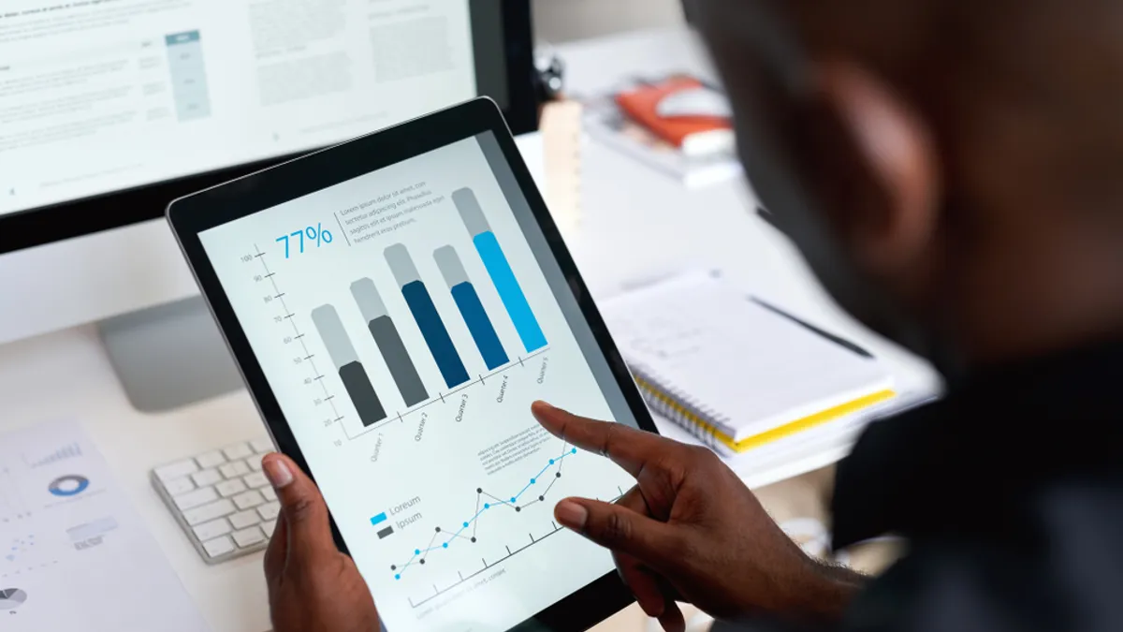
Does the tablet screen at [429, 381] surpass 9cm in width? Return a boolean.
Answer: true
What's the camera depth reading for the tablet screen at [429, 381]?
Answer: approx. 103.1cm
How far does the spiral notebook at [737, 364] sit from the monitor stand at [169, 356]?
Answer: approx. 37.9cm
